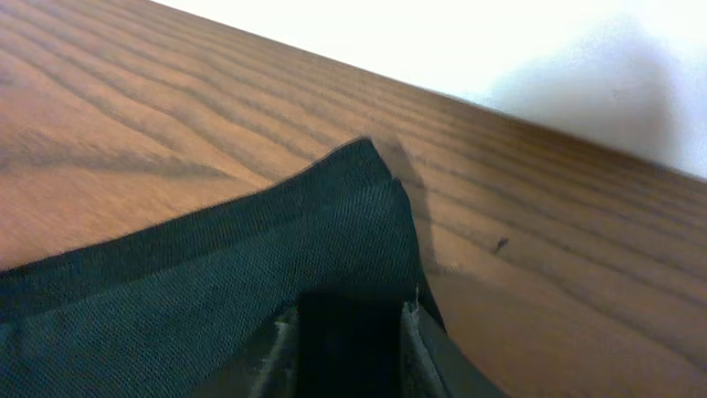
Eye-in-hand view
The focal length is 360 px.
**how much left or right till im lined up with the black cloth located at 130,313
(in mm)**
left by 64 mm

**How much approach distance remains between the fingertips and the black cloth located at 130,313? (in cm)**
0.8 cm

